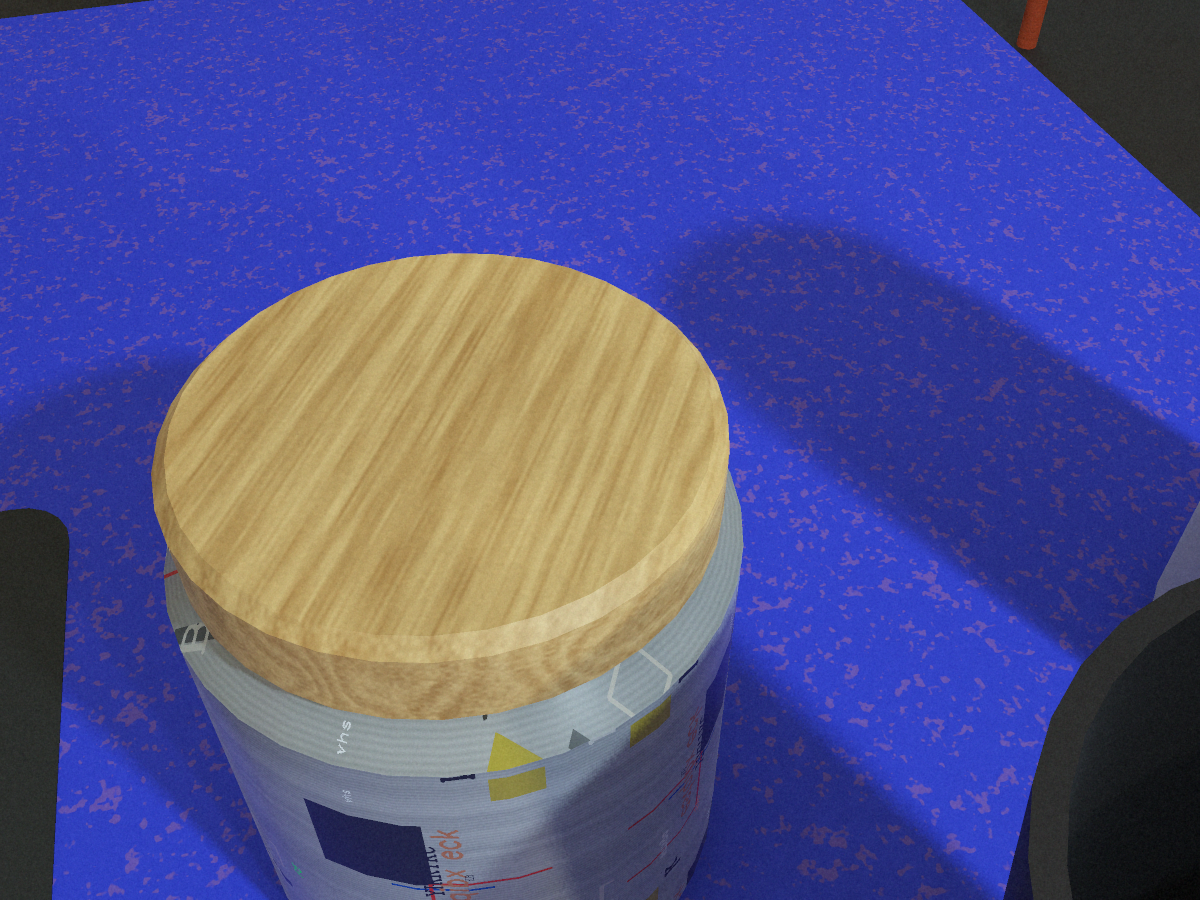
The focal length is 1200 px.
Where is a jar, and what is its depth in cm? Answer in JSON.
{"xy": [459, 581], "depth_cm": 13.2}
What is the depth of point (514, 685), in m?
0.132
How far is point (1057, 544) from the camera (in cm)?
26.0
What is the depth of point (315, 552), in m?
0.135
